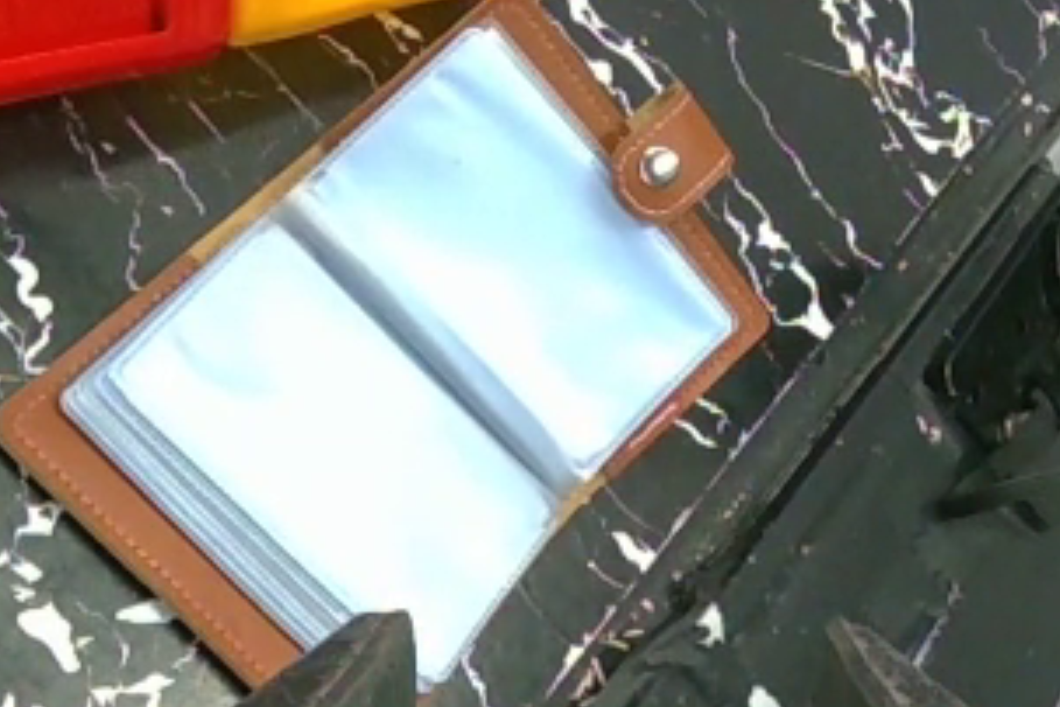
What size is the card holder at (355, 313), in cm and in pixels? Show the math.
True size ≈ 15.8 cm
Edges: (165, 597), (668, 94)
Size in the image = √((668 - 165)² + (597 - 94)²) = 711 px
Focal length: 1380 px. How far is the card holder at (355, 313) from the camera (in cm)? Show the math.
Distance = focal length · true size / size in the image = 1380 · 15.8 / 711 = 30.7 cm
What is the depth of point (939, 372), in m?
0.440
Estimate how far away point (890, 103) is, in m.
0.461
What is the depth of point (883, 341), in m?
0.432
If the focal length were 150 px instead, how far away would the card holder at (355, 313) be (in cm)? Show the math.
Distance = focal length · true size / size in the image = 150 · 15.8 / 711 = 3.3 cm
